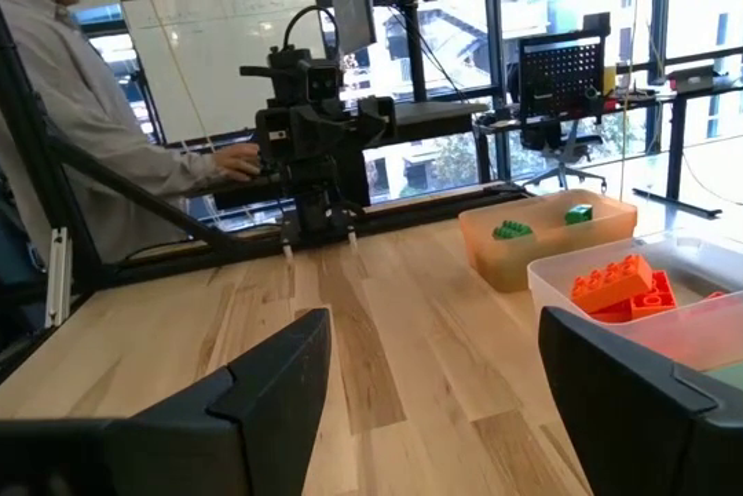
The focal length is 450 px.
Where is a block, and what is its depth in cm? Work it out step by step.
Pixel: (617, 283)
Edges: (605, 269), (618, 302)
Size in pixels = √((618 − 605)² + (302 − 269)²) = 35 px
Actual size ≈ 3.0 cm
Distance = focal length × actual size ÷ size in pixels = 450 × 3.0 ÷ 35 = 38.6 cm
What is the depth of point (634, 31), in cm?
384.7
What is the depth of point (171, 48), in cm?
286.7
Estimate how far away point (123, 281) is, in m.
0.701
